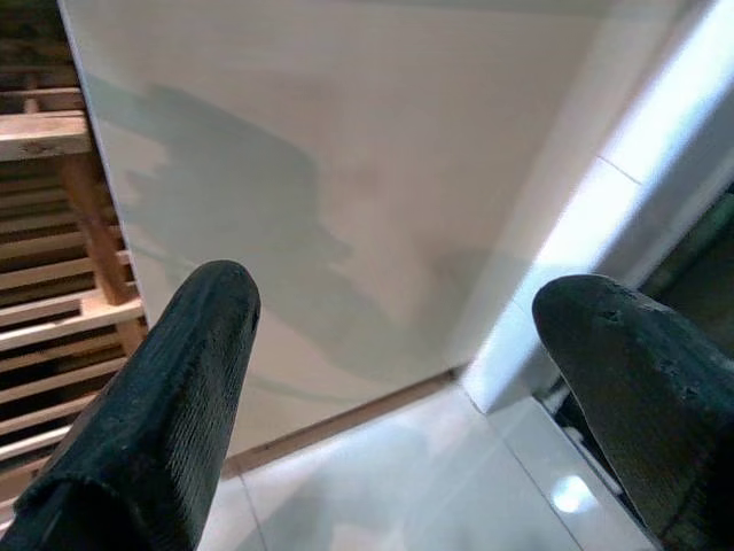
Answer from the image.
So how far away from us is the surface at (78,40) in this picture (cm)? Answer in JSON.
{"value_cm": 24.7}

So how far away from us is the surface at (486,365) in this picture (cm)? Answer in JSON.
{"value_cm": 88.3}

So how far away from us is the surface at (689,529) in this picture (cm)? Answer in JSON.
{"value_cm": 6.3}

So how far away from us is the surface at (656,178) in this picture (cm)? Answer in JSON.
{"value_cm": 53.9}

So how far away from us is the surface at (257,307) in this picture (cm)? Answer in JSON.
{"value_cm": 10.1}

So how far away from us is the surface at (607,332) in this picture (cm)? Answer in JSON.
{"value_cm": 7.7}

